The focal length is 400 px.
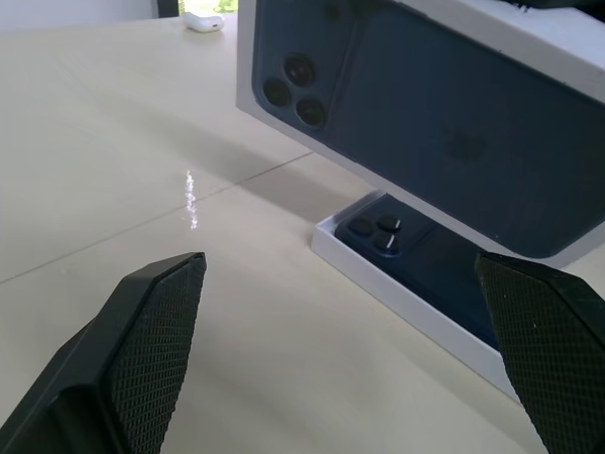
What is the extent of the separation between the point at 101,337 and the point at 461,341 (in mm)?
182

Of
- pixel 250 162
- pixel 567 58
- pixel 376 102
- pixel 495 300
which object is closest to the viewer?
pixel 495 300

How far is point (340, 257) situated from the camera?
234mm

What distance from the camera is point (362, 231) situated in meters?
0.239

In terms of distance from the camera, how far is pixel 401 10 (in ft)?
0.440

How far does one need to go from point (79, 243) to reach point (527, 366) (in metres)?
0.221

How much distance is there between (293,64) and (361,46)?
3.6cm

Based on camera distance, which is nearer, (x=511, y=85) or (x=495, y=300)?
(x=495, y=300)

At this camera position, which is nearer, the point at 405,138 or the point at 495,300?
the point at 495,300

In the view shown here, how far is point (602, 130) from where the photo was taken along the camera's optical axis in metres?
0.125

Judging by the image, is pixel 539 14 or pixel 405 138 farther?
pixel 405 138

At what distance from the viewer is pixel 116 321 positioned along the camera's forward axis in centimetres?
6.5

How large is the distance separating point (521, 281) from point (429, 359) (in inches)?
5.35

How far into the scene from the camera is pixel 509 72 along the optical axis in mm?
128

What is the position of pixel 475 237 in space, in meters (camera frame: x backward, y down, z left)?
(-0.185, 0.005, -0.081)

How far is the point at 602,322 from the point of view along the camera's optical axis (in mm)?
64

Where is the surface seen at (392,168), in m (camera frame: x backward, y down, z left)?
(-0.186, -0.027, -0.042)

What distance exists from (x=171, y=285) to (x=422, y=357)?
162 millimetres

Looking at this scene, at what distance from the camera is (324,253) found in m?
0.241

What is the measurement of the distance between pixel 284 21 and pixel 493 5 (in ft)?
0.264

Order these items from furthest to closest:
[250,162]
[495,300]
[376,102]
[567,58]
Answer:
[250,162] → [376,102] → [567,58] → [495,300]

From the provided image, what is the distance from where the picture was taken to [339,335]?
20.4cm

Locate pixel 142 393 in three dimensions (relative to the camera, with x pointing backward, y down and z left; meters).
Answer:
(-0.065, 0.028, 0.027)
